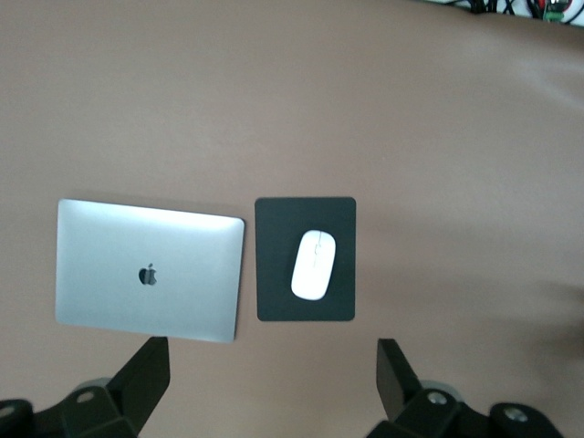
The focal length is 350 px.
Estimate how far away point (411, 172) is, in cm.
56.7
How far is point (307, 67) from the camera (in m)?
0.55
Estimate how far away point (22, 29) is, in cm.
54.7
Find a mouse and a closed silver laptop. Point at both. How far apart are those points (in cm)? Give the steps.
Mouse: pixel (315, 265), depth ≈ 55.7 cm
Closed silver laptop: pixel (147, 268), depth ≈ 57.9 cm
Gap in the image plane ≈ 27.5 cm
Depth gap = 57.9 - 55.7 = 2.2 cm
Distance = √(gap in the image plane² + depth gap²) = √(27.5² + 2.2²) = 27.6 cm
